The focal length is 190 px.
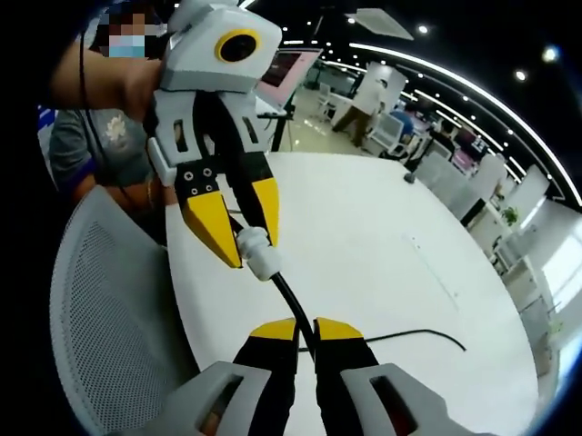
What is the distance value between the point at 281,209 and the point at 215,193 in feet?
1.108

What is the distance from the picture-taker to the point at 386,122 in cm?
234.3

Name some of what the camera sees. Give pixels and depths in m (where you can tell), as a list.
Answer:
- cable (289,295)
- gland (255,250): 0.111 m

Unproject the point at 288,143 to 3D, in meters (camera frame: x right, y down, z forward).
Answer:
(-0.149, -1.129, 2.481)

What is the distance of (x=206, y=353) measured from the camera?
199mm

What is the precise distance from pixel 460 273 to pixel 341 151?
8.846ft

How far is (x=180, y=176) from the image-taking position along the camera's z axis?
9.2cm

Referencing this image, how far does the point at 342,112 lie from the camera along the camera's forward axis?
131.63 inches

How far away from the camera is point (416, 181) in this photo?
94.6 centimetres

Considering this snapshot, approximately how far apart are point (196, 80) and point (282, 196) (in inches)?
15.43

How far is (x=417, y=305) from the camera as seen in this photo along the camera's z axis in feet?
1.155

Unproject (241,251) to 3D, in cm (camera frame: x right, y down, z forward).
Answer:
(-3.5, 1.6, 11.3)

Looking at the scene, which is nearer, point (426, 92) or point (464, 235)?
point (464, 235)

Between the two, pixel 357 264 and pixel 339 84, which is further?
pixel 339 84

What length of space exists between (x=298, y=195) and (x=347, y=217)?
14.1 centimetres

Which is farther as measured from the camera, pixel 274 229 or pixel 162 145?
pixel 274 229

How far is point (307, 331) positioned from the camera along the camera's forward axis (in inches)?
4.03

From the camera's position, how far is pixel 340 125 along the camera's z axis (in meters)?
3.309
